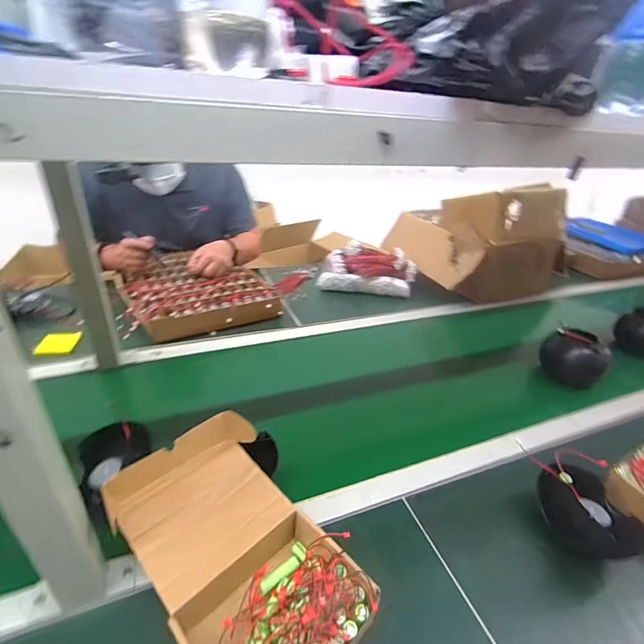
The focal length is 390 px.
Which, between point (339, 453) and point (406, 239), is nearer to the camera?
point (339, 453)

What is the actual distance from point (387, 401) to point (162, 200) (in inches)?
32.72

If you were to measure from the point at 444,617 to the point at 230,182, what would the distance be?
3.762 feet

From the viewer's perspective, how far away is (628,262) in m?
1.340

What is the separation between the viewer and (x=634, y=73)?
1.394 feet

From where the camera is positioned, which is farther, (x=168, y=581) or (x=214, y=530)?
(x=214, y=530)

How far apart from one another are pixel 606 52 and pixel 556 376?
60.4 centimetres

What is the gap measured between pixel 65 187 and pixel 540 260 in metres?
1.201

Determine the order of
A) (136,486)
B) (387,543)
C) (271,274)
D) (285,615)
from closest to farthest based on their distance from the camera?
(285,615), (136,486), (387,543), (271,274)

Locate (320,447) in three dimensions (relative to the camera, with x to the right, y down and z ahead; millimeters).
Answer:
(-2, 283, 872)

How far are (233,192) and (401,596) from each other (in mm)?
1111

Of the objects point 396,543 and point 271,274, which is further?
point 271,274

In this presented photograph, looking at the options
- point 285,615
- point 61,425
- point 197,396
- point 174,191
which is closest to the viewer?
point 285,615

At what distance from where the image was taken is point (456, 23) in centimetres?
32.5

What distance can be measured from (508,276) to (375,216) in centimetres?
72.9

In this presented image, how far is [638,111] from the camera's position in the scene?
0.437 m

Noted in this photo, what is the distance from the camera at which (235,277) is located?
41.20 inches

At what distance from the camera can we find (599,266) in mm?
1369

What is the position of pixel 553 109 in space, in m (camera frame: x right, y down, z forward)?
(0.225, -0.206, 0.373)

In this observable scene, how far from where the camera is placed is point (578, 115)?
1.296 ft

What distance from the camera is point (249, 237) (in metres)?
1.189

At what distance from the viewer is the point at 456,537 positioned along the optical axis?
20.07 inches

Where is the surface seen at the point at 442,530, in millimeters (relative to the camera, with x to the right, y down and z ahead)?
(162, 280, 516)
